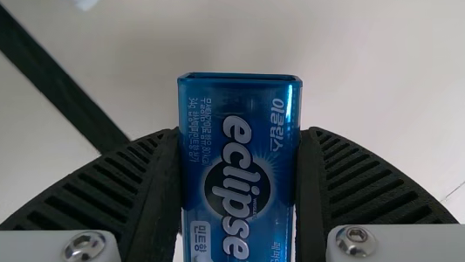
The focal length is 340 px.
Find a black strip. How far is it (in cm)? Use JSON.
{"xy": [7, 35], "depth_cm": 17.8}
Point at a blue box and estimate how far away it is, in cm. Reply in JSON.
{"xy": [238, 118], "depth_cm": 10.4}
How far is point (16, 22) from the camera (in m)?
0.177
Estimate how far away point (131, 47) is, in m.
0.181
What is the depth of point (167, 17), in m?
0.179
